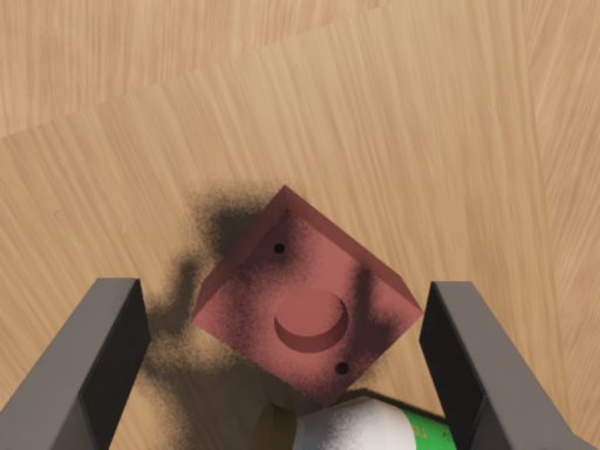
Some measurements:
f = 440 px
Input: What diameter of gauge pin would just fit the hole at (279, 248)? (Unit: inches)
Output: 0.2 in.
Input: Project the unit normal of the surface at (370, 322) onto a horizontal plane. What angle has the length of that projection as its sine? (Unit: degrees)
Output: 0°.
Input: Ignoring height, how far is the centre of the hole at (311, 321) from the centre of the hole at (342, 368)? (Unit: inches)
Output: 1.2 in.
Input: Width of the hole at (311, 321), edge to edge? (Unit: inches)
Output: 1.4 in.
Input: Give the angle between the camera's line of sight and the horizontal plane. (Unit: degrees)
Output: 70°.
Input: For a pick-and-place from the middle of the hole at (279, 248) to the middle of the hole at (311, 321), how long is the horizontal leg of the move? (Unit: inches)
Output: 1.6 in.
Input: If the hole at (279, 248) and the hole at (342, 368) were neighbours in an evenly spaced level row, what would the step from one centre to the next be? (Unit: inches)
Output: 2.7 in.
